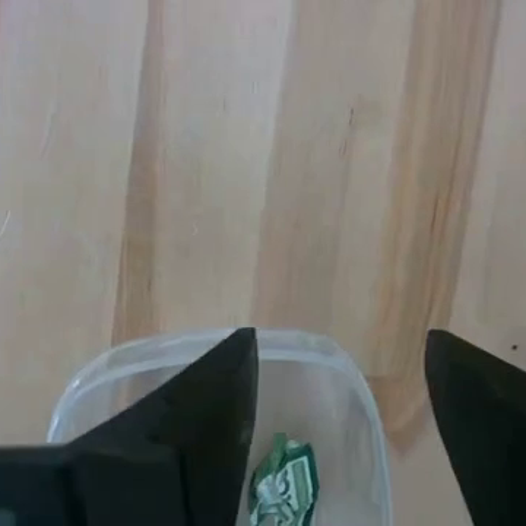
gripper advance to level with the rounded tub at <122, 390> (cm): 5.2
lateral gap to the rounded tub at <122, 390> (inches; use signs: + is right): -3.0
